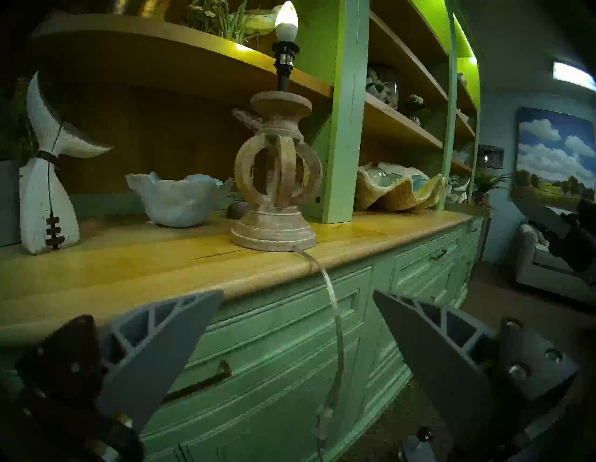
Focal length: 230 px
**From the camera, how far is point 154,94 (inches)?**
18.1 inches.

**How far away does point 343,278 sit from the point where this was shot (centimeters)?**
39.7 centimeters.

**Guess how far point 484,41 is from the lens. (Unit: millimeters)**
1629 millimeters.

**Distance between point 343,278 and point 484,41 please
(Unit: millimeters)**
2967 millimeters.

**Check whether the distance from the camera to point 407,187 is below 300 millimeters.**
No.

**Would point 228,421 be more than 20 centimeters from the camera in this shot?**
Yes.

